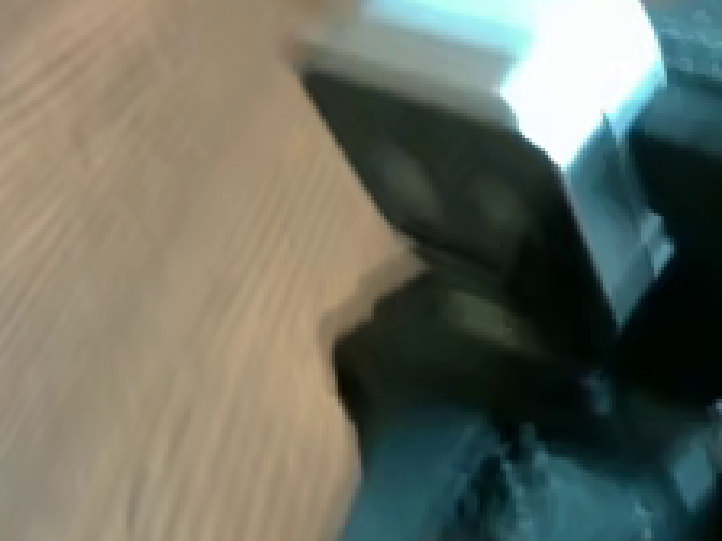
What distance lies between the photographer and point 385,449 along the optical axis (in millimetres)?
161

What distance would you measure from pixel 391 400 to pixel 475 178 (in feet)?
0.173

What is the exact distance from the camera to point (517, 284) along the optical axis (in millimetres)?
143

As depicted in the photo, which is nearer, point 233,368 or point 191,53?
point 233,368

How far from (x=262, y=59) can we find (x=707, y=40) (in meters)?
0.691

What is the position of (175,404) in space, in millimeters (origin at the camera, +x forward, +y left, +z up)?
(568, 91, -69)

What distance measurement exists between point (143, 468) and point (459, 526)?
1.345ft

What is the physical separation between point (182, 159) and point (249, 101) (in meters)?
0.088

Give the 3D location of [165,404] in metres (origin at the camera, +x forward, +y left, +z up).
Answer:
(0.565, 0.095, -0.069)

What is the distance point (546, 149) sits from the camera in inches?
4.51

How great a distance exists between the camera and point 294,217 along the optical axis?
698 mm

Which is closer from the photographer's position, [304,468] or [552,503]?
[552,503]

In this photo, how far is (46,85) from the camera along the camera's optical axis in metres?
0.680

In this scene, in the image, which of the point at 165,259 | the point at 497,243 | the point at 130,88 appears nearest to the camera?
the point at 497,243

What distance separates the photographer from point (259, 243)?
670 millimetres

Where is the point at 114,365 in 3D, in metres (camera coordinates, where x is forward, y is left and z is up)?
(0.569, 0.120, -0.049)

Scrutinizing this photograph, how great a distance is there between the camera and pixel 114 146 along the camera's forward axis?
671 millimetres

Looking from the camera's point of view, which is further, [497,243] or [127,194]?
[127,194]

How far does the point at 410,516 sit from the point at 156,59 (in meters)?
0.630

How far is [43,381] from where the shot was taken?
54.6cm

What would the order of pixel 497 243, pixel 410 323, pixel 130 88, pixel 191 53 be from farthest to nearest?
pixel 191 53
pixel 130 88
pixel 410 323
pixel 497 243

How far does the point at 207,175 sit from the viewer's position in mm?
690
